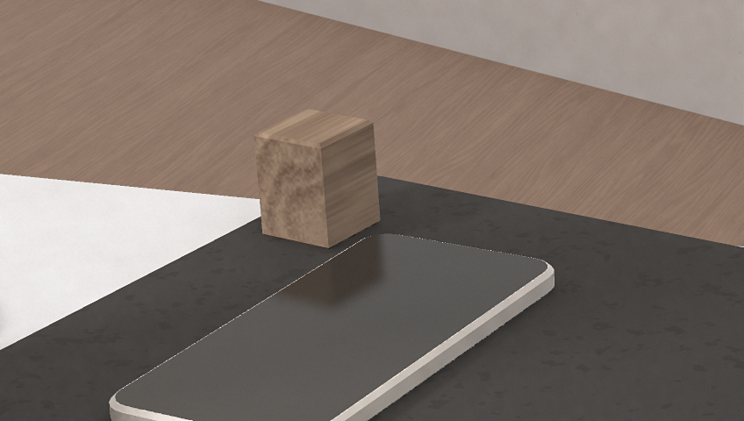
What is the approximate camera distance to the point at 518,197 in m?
3.72

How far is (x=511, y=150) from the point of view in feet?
12.77

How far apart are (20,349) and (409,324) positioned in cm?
13.0

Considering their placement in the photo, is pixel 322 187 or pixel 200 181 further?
pixel 200 181

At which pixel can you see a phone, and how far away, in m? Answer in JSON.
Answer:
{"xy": [342, 336], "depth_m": 0.932}

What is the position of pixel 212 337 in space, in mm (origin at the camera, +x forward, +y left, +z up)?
(939, 51, -41)

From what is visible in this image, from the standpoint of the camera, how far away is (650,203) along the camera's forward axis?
3674 mm

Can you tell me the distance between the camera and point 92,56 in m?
4.41

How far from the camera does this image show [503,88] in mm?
4135

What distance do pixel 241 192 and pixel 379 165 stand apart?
19.3 centimetres

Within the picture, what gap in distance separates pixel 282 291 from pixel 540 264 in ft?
0.28

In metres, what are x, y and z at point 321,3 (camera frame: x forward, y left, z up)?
(4.508, 0.078, 0.319)

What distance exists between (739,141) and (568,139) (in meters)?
0.23

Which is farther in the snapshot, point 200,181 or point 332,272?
point 200,181

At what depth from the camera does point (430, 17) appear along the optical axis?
4.33 meters

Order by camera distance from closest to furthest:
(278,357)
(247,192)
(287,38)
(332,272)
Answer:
(278,357) < (332,272) < (247,192) < (287,38)

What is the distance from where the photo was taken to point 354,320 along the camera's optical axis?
3.095ft

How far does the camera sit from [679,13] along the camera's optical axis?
3.95 m
